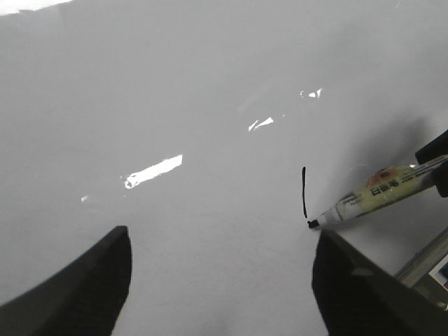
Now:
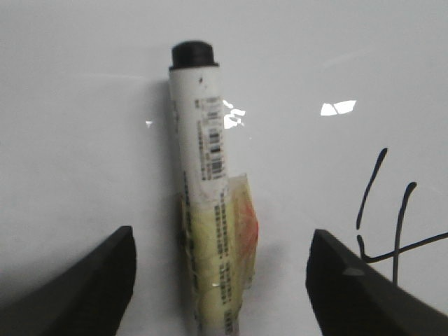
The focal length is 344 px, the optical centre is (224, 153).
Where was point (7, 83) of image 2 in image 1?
[102, 211]
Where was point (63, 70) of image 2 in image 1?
[128, 193]
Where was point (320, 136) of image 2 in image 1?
[266, 177]
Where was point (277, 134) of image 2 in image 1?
[244, 184]
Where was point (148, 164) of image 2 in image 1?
[184, 227]
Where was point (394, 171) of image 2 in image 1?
[311, 181]
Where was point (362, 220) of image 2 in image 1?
[305, 214]
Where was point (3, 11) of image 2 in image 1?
[91, 175]
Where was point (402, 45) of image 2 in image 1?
[290, 115]
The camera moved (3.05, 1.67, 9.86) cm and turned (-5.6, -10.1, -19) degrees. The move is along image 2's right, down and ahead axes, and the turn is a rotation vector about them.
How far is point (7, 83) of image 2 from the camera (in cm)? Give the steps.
Same point in image 1: (102, 211)
Lens distortion: small
With the camera's turn undone = (102, 211) rotated by (5.6, 10.1, 19) degrees = (160, 145)
Shift in x = 160 − 7 = 153 px
Pixels from centre = 160 − 224 = -64 px
Depth = (focal length × move right − pixels from centre × move ahead) / shift = (344 × 3.05 − (-64) × 9.86) / 153 = (1049.2 − (-631.04)) / 153 = 1680.24 / 153 = 11.0 cm
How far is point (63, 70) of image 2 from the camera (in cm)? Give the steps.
Same point in image 1: (128, 193)
Lens distortion: small
With the camera's turn undone = (128, 193) rotated by (5.6, 10.1, 19) degrees = (188, 137)
Shift in x = 188 − 63 = 125 px
Pixels from centre = 188 − 224 = -36 px
Depth = (focal length × move right − pixels from centre × move ahead) / shift = (344 × 3.05 − (-36) × 9.86) / 125 = (1049.2 − (-354.96)) / 125 = 1404.16 / 125 = 11.2 cm
